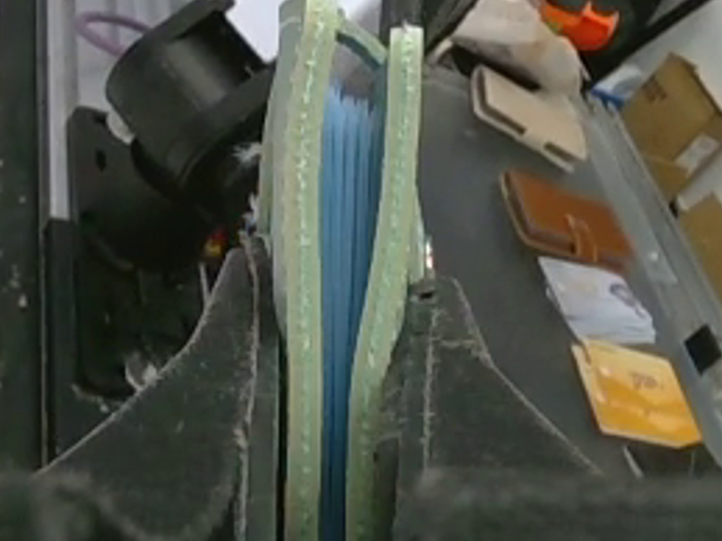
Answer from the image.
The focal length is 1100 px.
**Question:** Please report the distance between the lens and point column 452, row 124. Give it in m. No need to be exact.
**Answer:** 0.89 m

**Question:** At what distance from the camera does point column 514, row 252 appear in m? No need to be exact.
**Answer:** 0.81 m

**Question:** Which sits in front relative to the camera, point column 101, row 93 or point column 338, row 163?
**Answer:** point column 338, row 163

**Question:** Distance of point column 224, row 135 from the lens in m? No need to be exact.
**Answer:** 0.49 m

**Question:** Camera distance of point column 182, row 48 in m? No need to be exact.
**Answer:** 0.50 m

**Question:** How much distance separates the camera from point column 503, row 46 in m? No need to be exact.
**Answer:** 0.94 m

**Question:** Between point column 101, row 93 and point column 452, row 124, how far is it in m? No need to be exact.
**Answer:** 0.32 m

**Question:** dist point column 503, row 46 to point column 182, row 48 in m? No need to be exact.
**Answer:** 0.49 m

